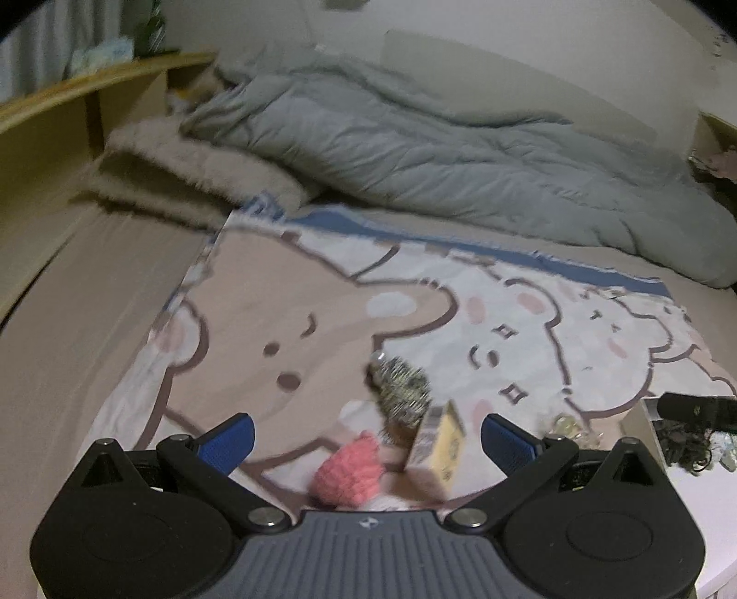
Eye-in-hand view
Camera distance of the grey duvet seen at (414, 152)? A rough figure will do.
Roughly 61 centimeters from the viewpoint.
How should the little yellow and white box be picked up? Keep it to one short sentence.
Grip it gently by two opposite sides so that it doesn't get crushed.
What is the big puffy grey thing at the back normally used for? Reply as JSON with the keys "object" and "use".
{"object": "grey duvet", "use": "keeping a person warm in bed"}
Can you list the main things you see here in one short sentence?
I see a cartoon-print blanket, a grey duvet, a beige folded textile, a wooden shelf, a crumpled pink item, a small yellow and white box, some shiny crumpled items, and a black gripper with blue pads.
Which of the point at (622, 412) and the folded fuzzy beige blanket seen at (193, 175) is at the front, depth-wise?
The point at (622, 412) is the nearer one.
The bear-print blanket seen at (286, 322) vs the yellow box seen at (444, 444): is the first one nearer the camera? Write 1 for yes and 0 for no.
0
The point at (524, 249): less than 40 centimeters from camera? Write 1 for yes and 0 for no.
0
